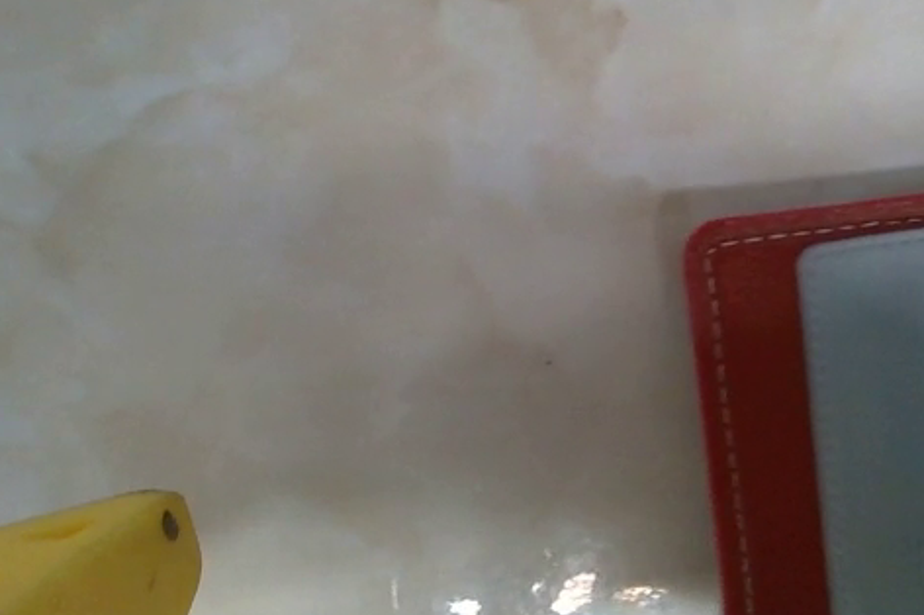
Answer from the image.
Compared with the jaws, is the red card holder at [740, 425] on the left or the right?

right

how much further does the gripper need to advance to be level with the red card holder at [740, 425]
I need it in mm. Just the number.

16

